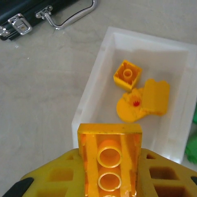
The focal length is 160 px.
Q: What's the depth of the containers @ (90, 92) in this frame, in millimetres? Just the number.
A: 205
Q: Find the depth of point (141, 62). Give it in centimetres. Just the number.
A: 26.2
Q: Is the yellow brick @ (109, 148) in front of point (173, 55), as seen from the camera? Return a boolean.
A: true
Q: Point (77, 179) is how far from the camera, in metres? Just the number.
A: 0.062
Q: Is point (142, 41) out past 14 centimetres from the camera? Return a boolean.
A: true
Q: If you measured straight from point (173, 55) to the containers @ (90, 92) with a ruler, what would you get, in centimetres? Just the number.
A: 12.1
